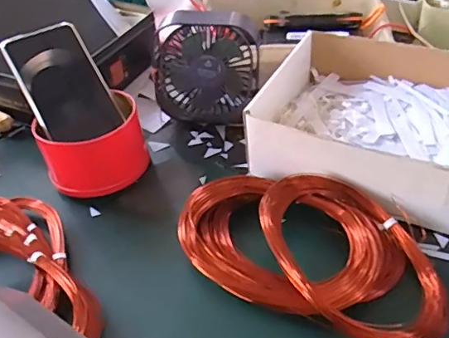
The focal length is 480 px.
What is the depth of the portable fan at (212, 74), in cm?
54.9
